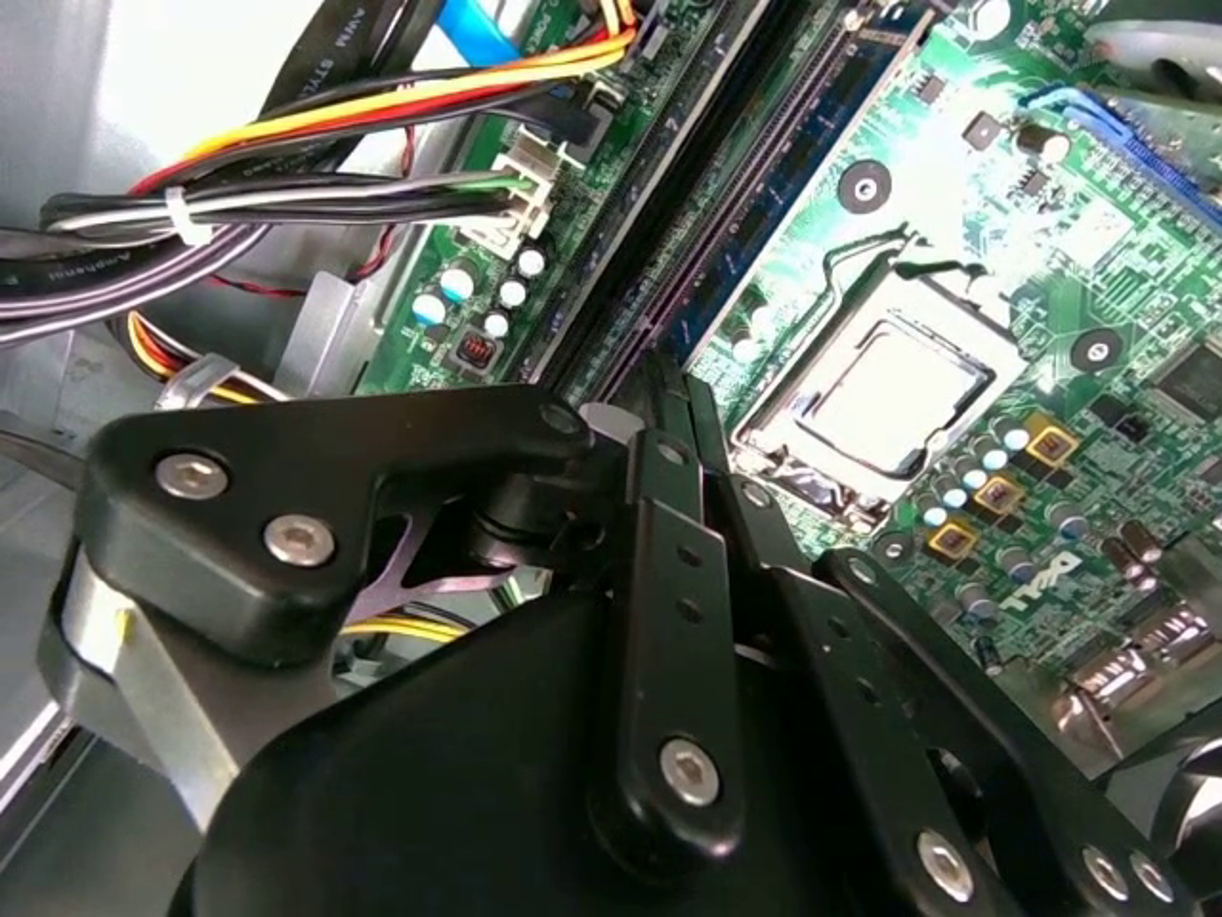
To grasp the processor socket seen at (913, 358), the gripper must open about 67 mm.
